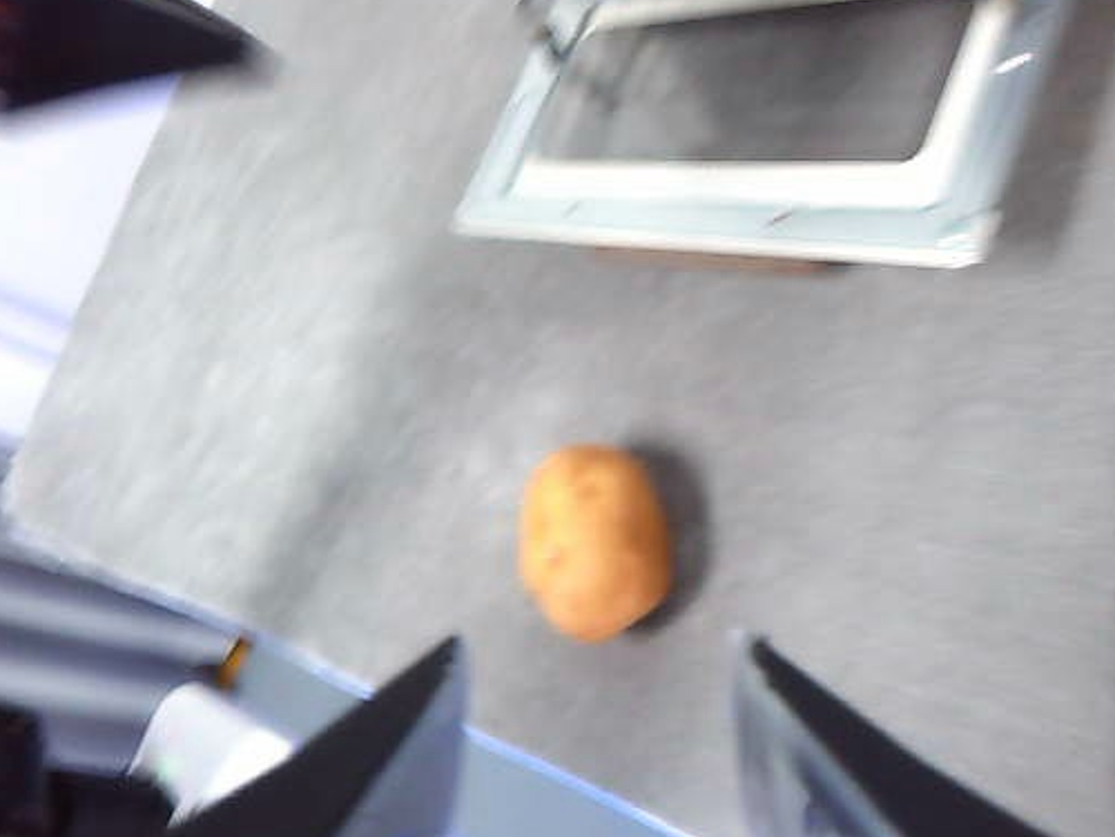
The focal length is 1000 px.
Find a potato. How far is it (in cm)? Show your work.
Position in the image: (598, 563)
Edge pixels: (596, 447), (596, 639)
Span in the image = 639 - 447 = 192 px
Actual span ~ 8.4 cm
Distance from the camera = focal length * actual span / span in the image = 1000 * 8.4 / 192 = 43.8 cm
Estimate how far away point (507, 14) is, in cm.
67.2
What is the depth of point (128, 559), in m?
0.710
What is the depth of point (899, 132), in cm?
46.3
